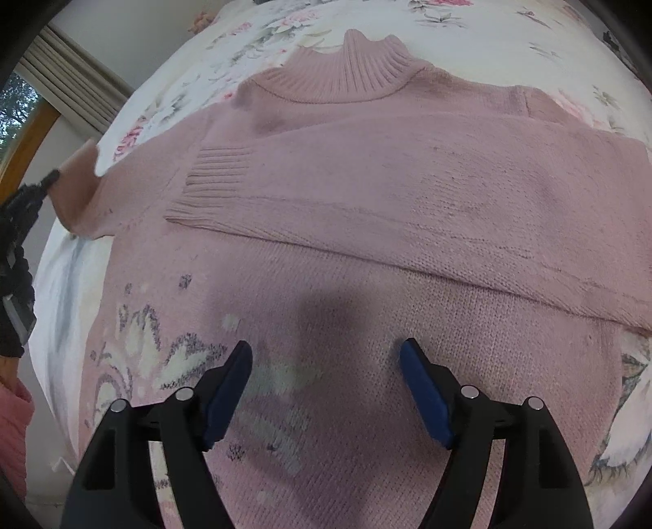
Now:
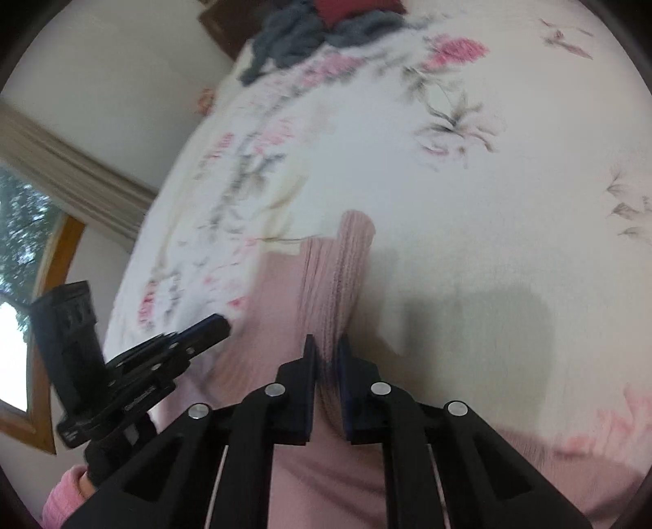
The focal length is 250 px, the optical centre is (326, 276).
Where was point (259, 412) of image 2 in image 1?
on the gripper
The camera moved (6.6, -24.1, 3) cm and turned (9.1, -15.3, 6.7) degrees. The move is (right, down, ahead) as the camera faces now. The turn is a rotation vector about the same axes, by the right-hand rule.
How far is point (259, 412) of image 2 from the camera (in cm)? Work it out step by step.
Match in image 1: it moves with the camera, so can't triangulate
Estimated depth ~ 6.7 cm
